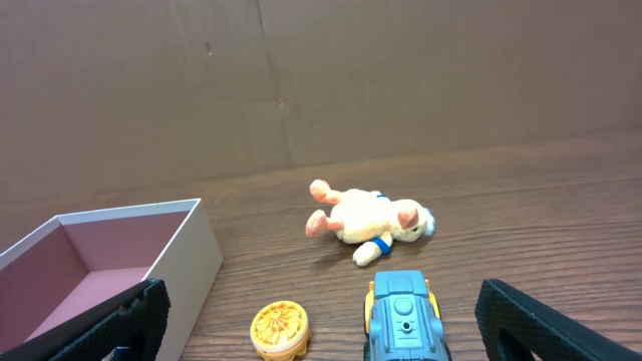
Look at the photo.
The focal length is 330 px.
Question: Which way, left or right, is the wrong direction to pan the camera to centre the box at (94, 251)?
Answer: right

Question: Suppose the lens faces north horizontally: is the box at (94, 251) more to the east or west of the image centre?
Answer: west

